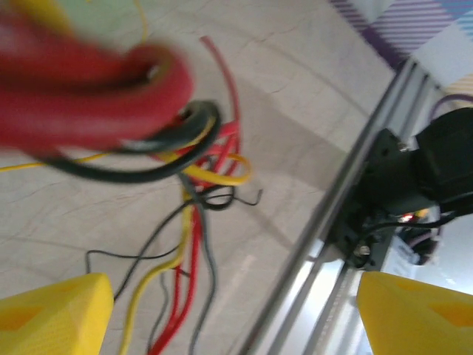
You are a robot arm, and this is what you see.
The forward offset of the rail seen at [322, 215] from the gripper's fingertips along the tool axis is 7.5 inches.
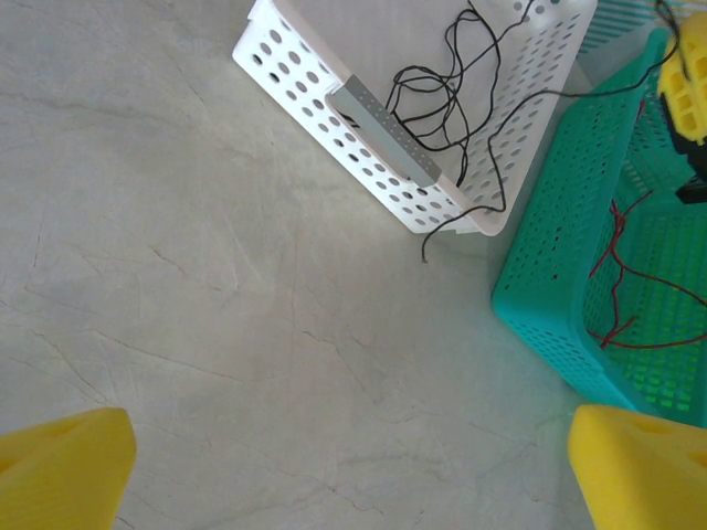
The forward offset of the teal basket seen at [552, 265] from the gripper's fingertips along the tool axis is 9.7 inches.
